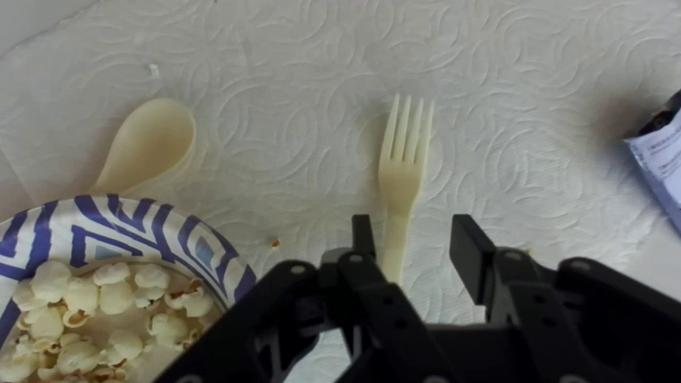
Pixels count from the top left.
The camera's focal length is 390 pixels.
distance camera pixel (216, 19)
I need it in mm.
215

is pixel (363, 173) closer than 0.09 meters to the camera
no

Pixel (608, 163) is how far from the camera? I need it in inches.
8.3

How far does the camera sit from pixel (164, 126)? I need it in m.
0.196

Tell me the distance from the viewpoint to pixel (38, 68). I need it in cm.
20.5

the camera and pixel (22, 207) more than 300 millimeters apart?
no

